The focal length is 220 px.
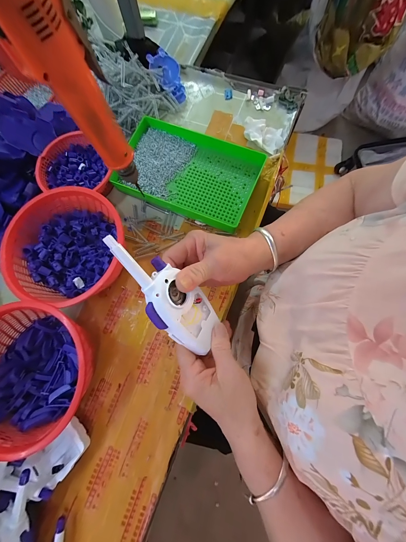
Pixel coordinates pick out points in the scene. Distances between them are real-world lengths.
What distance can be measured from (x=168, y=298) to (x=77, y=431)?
0.254m

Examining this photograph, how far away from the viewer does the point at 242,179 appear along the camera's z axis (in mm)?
391

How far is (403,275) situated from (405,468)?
126 mm

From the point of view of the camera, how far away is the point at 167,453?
12.02 inches

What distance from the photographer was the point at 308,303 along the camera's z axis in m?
0.224

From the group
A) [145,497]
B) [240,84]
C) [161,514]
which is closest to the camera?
[145,497]

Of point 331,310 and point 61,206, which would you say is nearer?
point 331,310

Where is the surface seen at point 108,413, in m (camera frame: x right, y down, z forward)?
(-0.144, 0.216, 0.327)

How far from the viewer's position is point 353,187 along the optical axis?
302 millimetres

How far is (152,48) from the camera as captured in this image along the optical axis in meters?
0.436

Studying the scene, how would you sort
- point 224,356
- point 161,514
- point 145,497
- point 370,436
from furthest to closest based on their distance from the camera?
1. point 161,514
2. point 145,497
3. point 224,356
4. point 370,436

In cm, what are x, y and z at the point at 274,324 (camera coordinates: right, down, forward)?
(9.2, 6.8, 27.6)

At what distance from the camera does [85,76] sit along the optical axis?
16.2 centimetres

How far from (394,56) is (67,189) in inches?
56.90

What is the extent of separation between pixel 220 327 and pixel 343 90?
1.395 meters

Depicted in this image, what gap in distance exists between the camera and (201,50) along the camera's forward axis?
1.803 ft

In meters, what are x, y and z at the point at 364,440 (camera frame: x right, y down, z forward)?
(0.114, 0.120, 0.152)

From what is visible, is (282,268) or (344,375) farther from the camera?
(282,268)

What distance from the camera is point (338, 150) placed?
43.75 inches

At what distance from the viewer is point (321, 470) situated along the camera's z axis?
0.172 metres

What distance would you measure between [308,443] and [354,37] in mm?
1372

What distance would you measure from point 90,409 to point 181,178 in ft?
1.350

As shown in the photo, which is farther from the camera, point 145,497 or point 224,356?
point 145,497
